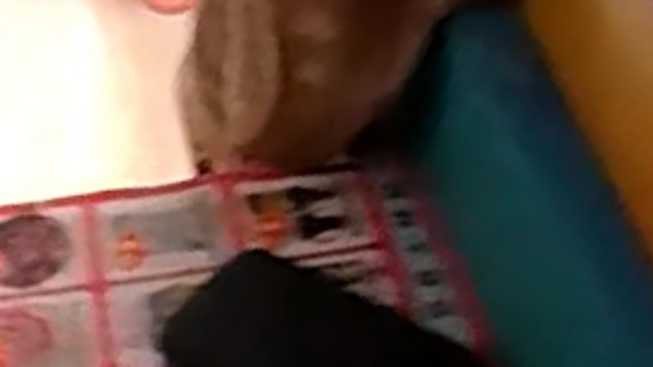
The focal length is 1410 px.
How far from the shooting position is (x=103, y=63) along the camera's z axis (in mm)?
2013

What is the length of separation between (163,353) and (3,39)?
1702 mm

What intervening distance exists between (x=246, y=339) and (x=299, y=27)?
12.1 centimetres

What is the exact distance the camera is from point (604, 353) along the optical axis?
1.484ft

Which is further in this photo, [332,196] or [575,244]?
[332,196]

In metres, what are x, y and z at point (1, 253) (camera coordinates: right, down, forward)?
(-0.124, 0.027, 0.532)

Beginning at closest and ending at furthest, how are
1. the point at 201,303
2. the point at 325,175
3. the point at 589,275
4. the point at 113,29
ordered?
the point at 589,275 < the point at 201,303 < the point at 325,175 < the point at 113,29

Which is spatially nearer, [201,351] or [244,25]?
[201,351]

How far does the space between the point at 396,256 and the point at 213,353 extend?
0.084 metres

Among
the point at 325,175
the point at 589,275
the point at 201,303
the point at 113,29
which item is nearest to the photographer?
the point at 589,275

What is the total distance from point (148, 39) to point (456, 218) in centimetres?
148.5

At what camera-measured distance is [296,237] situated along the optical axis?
542mm

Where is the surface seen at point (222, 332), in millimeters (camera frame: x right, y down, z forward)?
(-37, 53, 499)

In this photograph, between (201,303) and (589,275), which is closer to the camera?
(589,275)

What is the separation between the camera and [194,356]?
0.492 metres

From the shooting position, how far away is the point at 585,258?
18.10 inches

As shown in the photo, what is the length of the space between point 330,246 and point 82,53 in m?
1.558

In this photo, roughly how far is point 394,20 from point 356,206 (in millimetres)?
79

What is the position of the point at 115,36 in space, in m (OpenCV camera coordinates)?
(-0.303, -0.211, 2.010)

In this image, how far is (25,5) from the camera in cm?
211.6

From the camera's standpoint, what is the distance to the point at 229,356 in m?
0.492

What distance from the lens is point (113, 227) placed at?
541 mm

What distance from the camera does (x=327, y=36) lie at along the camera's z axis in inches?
20.76
